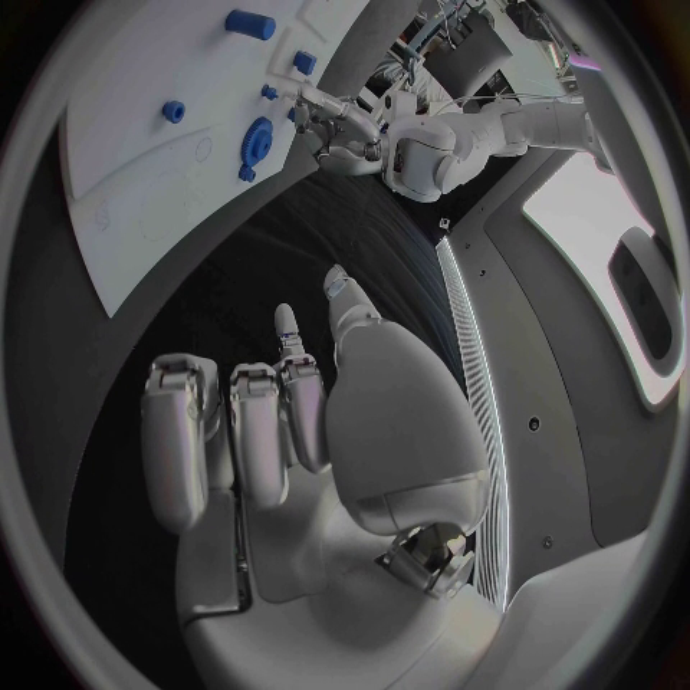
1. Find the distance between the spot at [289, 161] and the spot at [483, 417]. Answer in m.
approximately 1.629 m
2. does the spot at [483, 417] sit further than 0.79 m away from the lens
yep
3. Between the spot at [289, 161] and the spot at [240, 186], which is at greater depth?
the spot at [289, 161]
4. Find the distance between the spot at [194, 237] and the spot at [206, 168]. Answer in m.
approximately 0.097 m
